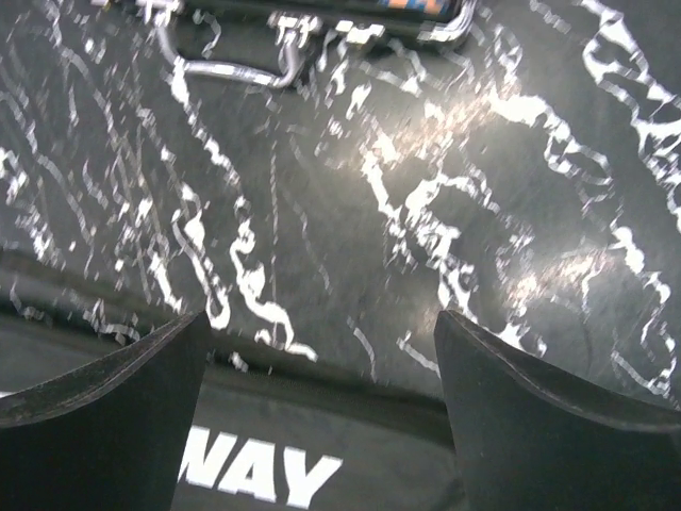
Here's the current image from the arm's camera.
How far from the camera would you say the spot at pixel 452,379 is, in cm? 12.9 cm
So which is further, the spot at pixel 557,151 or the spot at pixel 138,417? the spot at pixel 557,151
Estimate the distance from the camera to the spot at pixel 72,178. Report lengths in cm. 37.3 cm
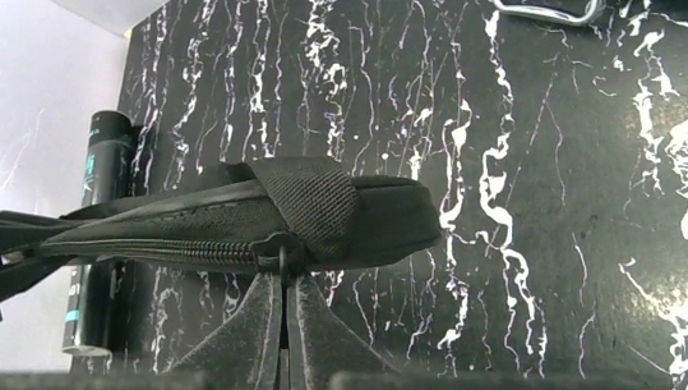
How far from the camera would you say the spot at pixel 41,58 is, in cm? 96.0 cm
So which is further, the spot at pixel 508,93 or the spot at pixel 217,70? the spot at pixel 217,70
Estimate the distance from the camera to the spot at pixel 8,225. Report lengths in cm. 31.5 cm
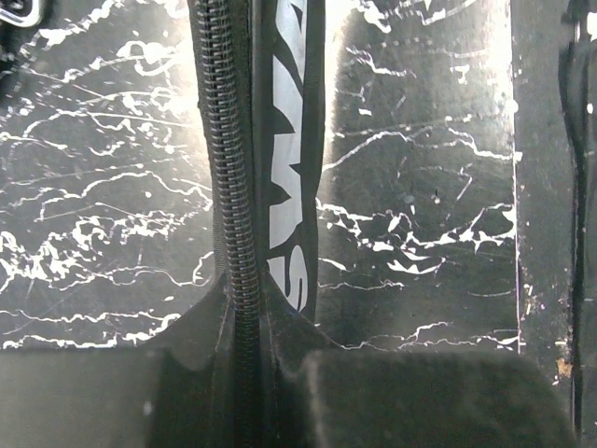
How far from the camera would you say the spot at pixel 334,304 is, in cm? 33.6 cm
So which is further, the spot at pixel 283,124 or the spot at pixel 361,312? the spot at pixel 361,312
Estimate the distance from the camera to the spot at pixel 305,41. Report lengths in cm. 18.2 cm
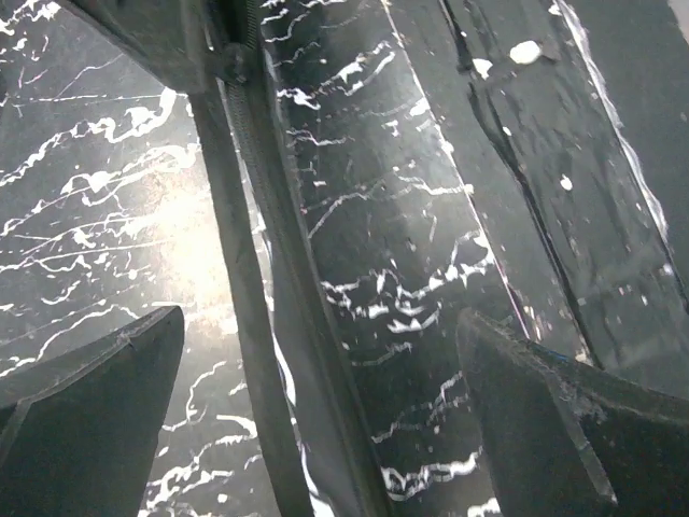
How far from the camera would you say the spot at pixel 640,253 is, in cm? 31.1 cm
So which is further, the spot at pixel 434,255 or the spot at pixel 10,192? the spot at pixel 10,192
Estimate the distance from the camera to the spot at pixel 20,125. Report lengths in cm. 40.3 cm
